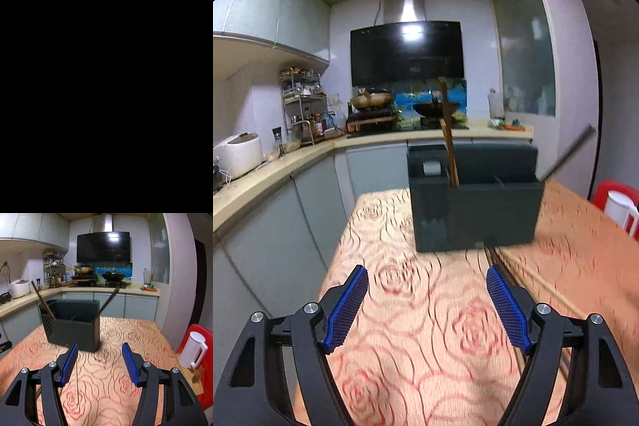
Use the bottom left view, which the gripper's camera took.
Range to the dark utensil located at 109,299? No need to be exact. Use a full sentence.
=> The z-distance from the camera to the dark utensil located at 109,299 is 23 centimetres.
From where this photo was taken, how far away is the holder located at 74,327? No need to be exact. Use a full sentence.
=> The distance from the camera to the holder located at 74,327 is 29 centimetres.
What's the distance to the wooden utensil located at 42,300 from the camera position? No need to be exact. Use a full sentence.
=> In camera coordinates, the wooden utensil located at 42,300 has a depth of 26 centimetres.
Quick check: how far is the wooden utensil located at 42,300 from the thin stick located at 77,385? No need to be exact. Use a full sentence.
=> A straight line from the wooden utensil located at 42,300 to the thin stick located at 77,385 would be 26 centimetres long.
Which is nearest the camera out of point 181,314 and the thin stick located at 77,385? Use a full sentence.
=> Of point 181,314 and the thin stick located at 77,385, nearest the camera position is the thin stick located at 77,385.
